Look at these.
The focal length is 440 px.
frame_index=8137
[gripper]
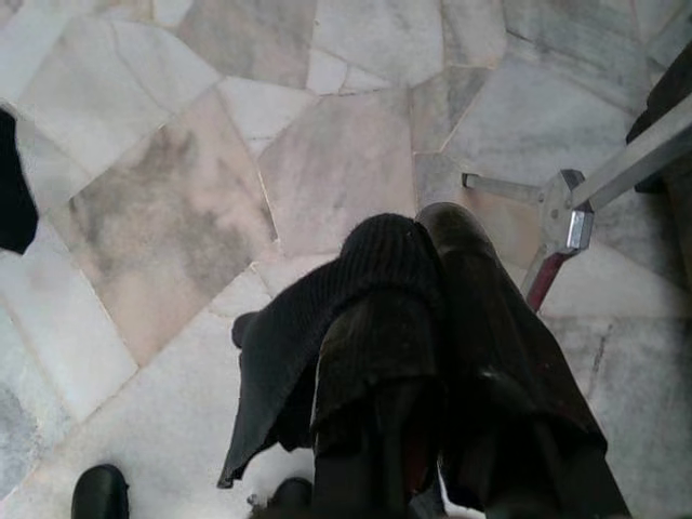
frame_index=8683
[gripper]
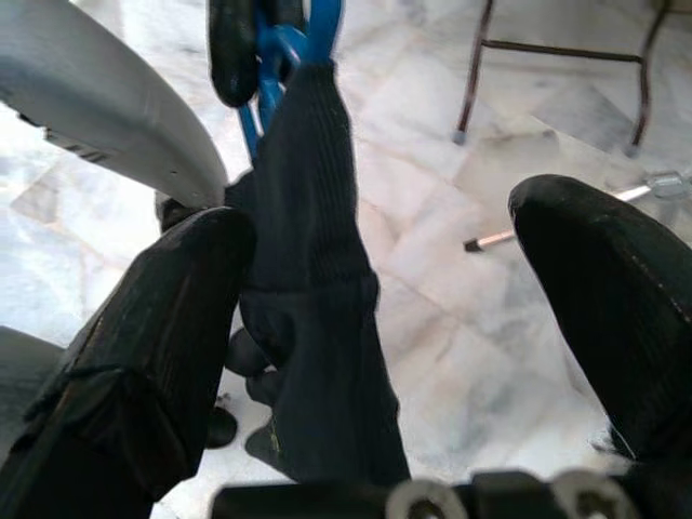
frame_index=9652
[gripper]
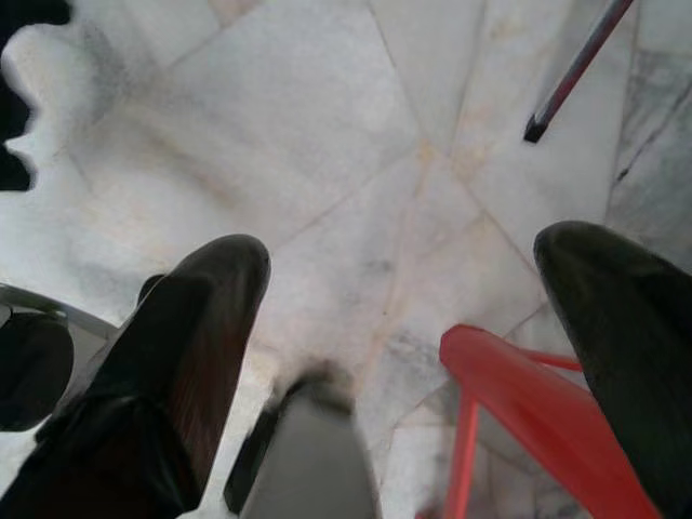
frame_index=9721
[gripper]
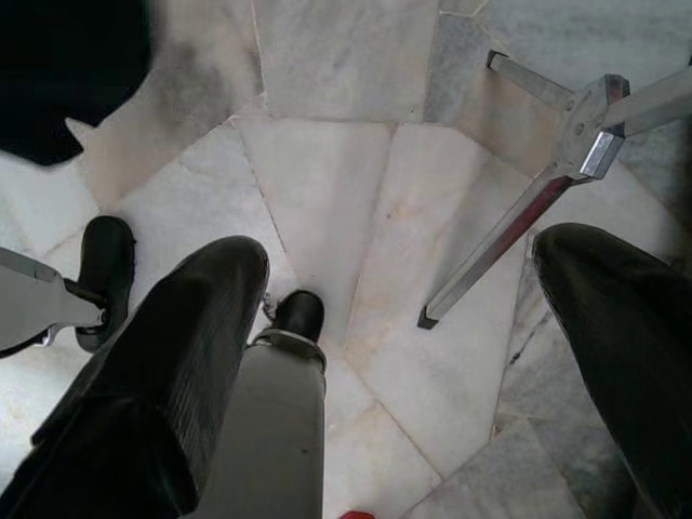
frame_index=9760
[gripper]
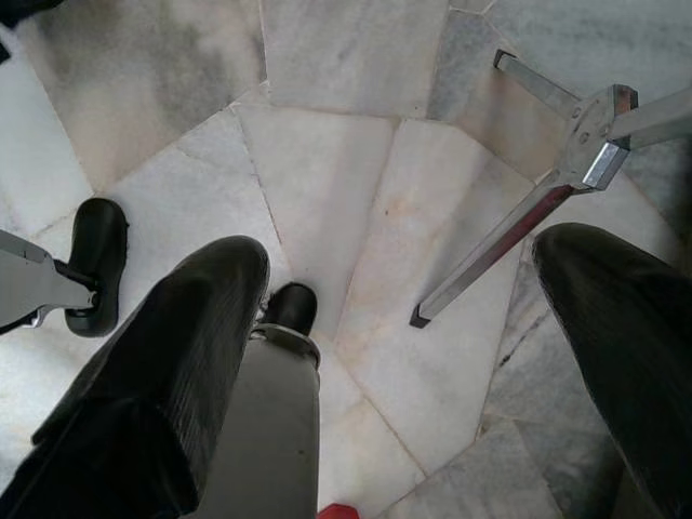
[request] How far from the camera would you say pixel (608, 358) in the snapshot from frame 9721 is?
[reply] 77 millimetres
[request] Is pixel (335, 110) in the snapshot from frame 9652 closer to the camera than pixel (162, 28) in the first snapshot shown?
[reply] yes
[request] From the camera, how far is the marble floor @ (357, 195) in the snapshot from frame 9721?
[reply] 649 millimetres
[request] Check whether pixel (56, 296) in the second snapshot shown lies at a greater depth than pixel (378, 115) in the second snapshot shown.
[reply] no
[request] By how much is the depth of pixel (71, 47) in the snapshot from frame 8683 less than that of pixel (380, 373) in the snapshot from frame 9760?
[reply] 420 millimetres
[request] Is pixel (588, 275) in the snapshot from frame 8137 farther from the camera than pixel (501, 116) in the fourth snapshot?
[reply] yes
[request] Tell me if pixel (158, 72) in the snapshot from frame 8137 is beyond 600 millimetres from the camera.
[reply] yes
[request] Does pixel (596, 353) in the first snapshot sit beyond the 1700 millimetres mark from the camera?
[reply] no
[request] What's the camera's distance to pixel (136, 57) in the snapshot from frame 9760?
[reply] 608 millimetres
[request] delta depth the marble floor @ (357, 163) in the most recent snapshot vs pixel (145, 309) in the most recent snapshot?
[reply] 574 millimetres
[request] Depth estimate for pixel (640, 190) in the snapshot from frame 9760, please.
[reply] 678 millimetres
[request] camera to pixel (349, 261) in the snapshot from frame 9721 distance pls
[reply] 655 millimetres
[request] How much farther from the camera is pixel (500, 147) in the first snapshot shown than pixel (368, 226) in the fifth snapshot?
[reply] 167 millimetres
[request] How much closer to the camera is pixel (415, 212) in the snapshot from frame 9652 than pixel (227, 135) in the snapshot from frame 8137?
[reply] 133 millimetres
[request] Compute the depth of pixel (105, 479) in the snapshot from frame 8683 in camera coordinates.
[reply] 61 millimetres
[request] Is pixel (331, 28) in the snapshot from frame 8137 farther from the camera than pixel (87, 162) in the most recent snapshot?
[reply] yes
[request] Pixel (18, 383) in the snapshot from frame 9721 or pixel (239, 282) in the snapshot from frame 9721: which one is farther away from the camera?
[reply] pixel (18, 383) in the snapshot from frame 9721
